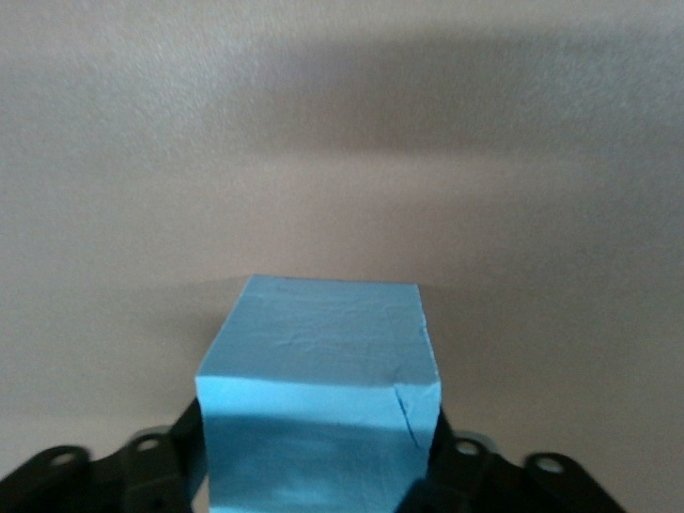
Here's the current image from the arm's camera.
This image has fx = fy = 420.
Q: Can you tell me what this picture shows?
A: A light blue block sits between the two black fingers of a gripper, in front of a plain greyish-beige surface.
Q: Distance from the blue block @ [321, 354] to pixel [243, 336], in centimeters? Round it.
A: 2 centimetres
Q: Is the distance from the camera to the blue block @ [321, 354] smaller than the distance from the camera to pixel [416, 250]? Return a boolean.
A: true
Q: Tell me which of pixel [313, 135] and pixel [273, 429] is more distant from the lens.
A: It would be pixel [313, 135].
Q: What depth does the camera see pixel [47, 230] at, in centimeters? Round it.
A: That's 15 centimetres.
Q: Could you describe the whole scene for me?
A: A light blue block with a creased, paper-like covering is at the bottom centre, with a black gripper finger on each side of it. Behind it is a plain greyish-beige surface with soft patches of light and shadow. No other objects are in view.
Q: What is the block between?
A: It is between the two black gripper fingers.
